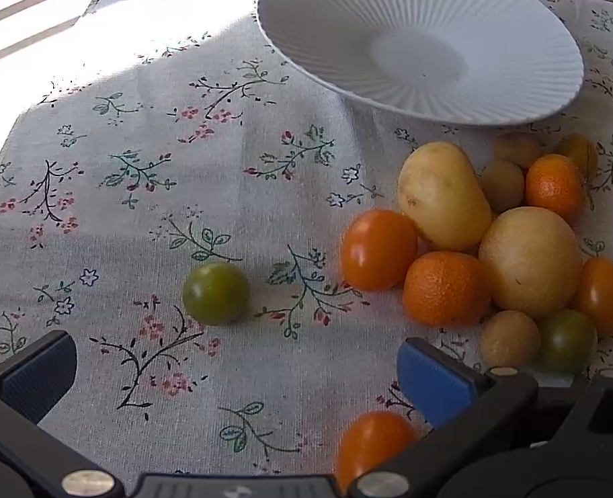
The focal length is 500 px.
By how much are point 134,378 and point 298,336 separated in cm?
6.9

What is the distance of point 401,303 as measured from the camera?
213 millimetres

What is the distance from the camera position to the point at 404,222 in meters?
0.209

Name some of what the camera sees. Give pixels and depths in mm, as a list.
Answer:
- lone green fruit (217, 293): 192 mm
- white ribbed plate (421, 50): 312 mm
- small orange fruit (377, 443): 158 mm

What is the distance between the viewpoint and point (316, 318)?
207 mm

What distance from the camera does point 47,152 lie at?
251 mm

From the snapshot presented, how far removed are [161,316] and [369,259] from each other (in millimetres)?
90

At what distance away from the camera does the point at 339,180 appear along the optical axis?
250 mm

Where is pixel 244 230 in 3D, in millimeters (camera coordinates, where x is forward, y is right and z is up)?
(227, -28, 8)

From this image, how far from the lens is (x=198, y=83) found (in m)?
0.286

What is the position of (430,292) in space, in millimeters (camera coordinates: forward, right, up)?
(188, 48, -17)

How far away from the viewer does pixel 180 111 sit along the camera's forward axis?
27.3 centimetres

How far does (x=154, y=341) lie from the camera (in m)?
0.200

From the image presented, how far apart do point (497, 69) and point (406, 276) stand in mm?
173

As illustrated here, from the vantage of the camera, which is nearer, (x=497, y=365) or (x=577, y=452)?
(x=577, y=452)

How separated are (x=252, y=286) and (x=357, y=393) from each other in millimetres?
64

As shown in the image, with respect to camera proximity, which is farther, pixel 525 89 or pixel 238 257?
pixel 525 89

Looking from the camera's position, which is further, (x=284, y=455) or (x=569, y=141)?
(x=569, y=141)
